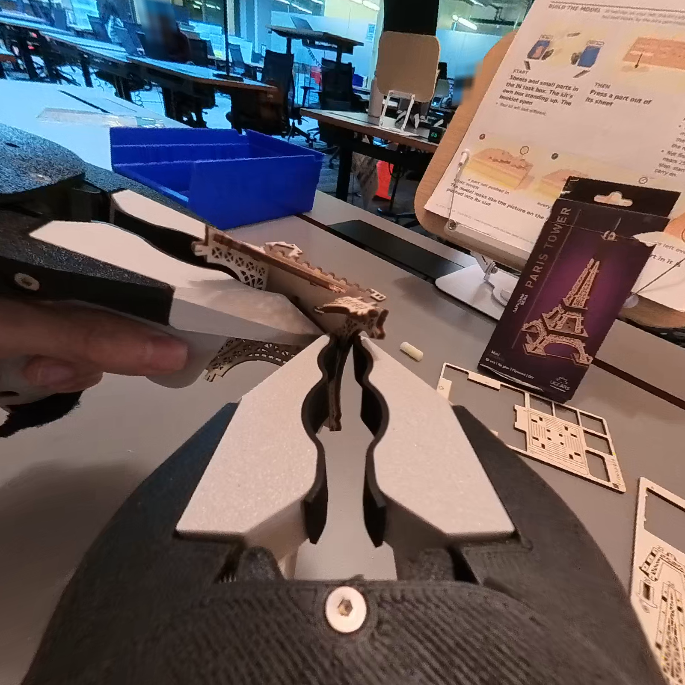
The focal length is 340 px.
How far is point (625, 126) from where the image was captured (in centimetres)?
35.7

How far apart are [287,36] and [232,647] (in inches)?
240.56

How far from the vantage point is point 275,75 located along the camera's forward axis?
3676 millimetres

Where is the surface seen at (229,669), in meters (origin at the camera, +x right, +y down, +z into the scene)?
(-0.014, 0.042, 0.041)

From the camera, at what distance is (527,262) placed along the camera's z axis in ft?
1.178

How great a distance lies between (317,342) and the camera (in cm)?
12.3

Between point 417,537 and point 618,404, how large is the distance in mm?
411

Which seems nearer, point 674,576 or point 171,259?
point 171,259

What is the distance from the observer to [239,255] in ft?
0.427

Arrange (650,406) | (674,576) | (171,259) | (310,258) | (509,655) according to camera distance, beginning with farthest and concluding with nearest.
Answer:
(310,258) → (650,406) → (674,576) → (171,259) → (509,655)

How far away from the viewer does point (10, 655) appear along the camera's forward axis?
0.146 m

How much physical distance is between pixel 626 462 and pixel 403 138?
71.99 inches

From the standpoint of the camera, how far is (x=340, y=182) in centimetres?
252.6

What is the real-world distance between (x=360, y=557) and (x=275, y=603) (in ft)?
0.595

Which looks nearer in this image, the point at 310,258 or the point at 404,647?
the point at 404,647

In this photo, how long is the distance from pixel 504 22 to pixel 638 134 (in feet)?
22.682

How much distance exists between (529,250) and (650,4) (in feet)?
0.807

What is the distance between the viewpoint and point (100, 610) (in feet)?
0.164

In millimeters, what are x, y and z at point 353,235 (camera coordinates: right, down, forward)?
(21, -192, 647)

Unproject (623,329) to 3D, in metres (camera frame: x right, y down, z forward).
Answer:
(0.415, -0.017, 0.508)

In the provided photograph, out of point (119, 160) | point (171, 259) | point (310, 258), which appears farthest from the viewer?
point (119, 160)

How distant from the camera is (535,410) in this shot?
0.330 meters

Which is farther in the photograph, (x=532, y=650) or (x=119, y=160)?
(x=119, y=160)
